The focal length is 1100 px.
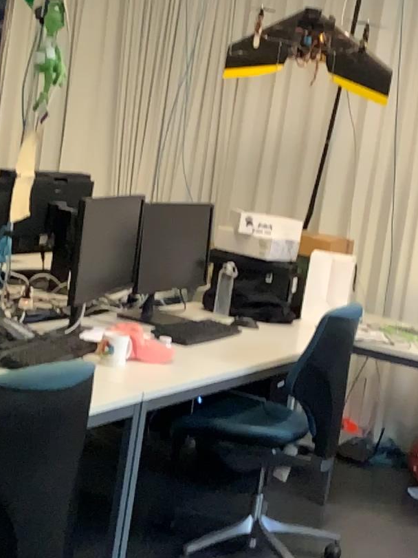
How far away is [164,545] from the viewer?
400cm

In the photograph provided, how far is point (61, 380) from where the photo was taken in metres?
2.53

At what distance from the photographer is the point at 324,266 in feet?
16.3

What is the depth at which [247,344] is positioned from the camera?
4.07 metres

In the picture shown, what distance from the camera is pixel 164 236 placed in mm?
4646

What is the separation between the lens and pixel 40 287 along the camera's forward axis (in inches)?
172
